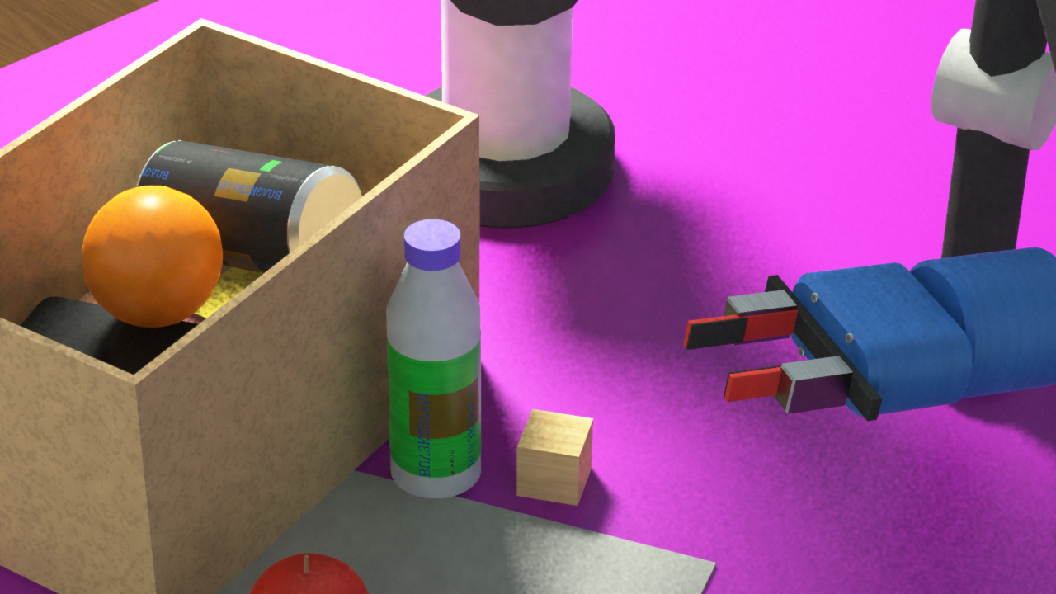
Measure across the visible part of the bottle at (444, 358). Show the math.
Actual span ≈ 5.0 cm
Edge pixels: (388, 358), (480, 358)
Apparent span = 480 − 388 = 92 px
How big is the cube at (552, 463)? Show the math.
Actual span ≈ 5.0 cm
Edge pixels: (547, 500), (561, 413)
Apparent span = √((561 − 547)² + (500 − 413)²) = 88 px
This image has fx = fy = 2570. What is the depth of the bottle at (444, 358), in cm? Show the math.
Distance from the camera = focal length × actual span / apparent span = 2570 × 5.0 / 92 = 139.7 cm
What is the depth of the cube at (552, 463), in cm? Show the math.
Distance from the camera = focal length × actual span / apparent span = 2570 × 5.0 / 88 = 146.0 cm
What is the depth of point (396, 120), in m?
1.48
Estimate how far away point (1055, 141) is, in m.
1.76
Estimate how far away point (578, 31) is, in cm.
187.6
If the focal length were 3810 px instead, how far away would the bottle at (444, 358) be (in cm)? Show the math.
Distance from the camera = focal length × actual span / apparent span = 3810 × 5.0 / 92 = 207.1 cm
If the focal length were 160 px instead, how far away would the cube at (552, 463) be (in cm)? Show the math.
Distance from the camera = focal length × actual span / apparent span = 160 × 5.0 / 88 = 9.1 cm
